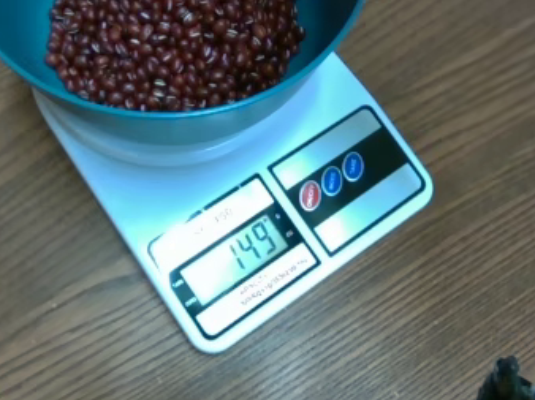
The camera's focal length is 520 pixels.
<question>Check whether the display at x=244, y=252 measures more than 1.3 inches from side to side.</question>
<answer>no</answer>
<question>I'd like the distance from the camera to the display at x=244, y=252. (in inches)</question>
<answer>10.0 inches</answer>
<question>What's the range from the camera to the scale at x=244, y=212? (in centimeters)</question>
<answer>25.7 centimeters</answer>
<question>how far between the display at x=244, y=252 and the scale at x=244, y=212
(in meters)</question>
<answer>0.020 meters</answer>
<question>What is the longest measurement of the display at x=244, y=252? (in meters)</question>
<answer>0.051 meters</answer>
